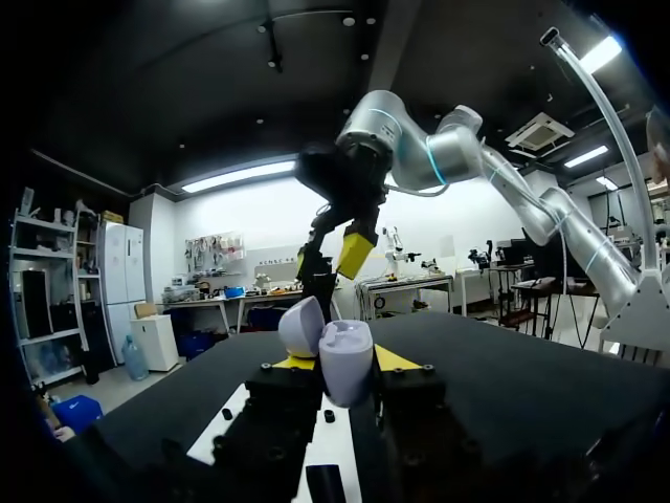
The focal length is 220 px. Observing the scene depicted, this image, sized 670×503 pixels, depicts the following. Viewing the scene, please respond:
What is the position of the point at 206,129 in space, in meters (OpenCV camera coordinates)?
(-2.143, -2.003, 2.310)

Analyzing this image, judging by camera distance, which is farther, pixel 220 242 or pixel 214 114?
pixel 220 242

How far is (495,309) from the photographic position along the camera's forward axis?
3006 mm

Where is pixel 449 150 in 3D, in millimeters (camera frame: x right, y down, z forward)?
(158, -182, 294)

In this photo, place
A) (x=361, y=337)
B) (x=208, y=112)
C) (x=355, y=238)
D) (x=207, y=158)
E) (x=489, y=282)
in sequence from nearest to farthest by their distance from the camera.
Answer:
(x=361, y=337) → (x=355, y=238) → (x=208, y=112) → (x=207, y=158) → (x=489, y=282)

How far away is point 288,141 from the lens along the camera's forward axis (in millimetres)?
2700

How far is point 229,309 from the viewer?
272.4cm

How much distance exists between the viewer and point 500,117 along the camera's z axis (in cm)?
241.1

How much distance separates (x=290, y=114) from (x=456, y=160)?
3.13 metres

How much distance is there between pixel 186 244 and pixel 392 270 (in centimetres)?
331.2

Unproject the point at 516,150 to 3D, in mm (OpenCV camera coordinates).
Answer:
(2757, -1887, 2526)

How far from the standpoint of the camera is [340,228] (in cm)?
309.3

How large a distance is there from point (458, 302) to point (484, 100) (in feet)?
10.32

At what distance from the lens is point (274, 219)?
3081 millimetres

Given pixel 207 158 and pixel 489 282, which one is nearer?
pixel 207 158

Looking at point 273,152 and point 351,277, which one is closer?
point 351,277

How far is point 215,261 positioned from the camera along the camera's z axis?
2.94 m

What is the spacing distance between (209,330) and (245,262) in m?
1.18

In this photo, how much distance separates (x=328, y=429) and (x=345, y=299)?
110.95 inches

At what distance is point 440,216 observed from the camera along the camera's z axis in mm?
3211

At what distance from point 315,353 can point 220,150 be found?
363.5 centimetres

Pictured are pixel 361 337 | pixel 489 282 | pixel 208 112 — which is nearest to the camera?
pixel 361 337

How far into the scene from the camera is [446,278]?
231.1 centimetres
